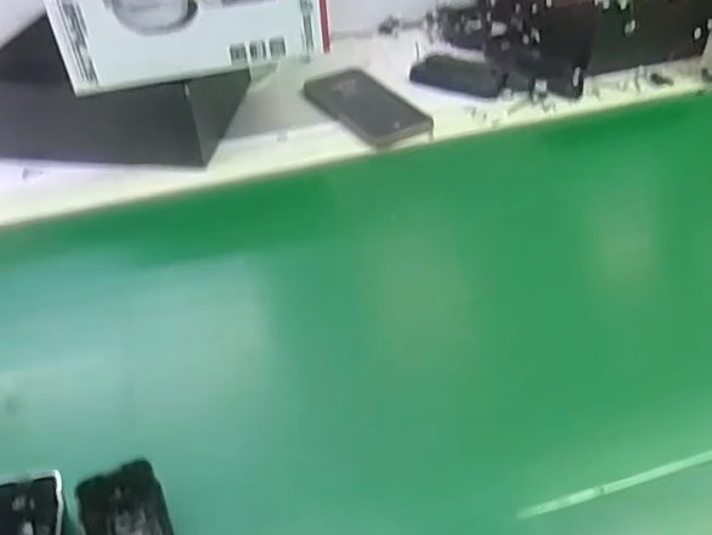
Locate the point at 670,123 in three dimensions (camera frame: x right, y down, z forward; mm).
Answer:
(424, -194, 949)

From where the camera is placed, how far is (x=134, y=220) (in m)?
0.796

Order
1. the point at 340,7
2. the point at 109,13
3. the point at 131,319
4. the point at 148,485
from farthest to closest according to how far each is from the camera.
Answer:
the point at 340,7 → the point at 131,319 → the point at 109,13 → the point at 148,485

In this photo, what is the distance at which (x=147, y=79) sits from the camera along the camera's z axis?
0.641m

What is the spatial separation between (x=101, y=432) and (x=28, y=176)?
0.971 ft

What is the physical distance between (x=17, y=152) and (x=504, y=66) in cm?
53.4

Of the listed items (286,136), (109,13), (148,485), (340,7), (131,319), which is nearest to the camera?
(148,485)

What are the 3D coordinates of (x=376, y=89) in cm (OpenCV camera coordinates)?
(2.2, -19.7, 77.8)

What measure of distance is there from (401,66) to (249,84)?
0.185 metres

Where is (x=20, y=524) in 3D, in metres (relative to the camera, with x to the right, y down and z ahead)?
(-0.190, 0.145, 0.398)

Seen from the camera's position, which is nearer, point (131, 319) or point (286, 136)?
point (286, 136)

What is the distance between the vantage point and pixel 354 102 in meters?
0.767

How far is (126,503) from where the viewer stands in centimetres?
41.1

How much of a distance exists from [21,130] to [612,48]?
640 mm

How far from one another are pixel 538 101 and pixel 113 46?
43.7 cm

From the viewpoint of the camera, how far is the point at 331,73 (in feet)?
2.683

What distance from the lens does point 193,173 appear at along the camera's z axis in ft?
2.253

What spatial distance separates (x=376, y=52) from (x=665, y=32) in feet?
1.094

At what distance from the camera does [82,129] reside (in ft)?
2.446

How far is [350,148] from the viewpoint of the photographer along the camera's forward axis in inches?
27.97

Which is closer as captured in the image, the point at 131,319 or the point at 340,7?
the point at 131,319

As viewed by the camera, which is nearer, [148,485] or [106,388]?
[148,485]

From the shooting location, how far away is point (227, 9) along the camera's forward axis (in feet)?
2.034
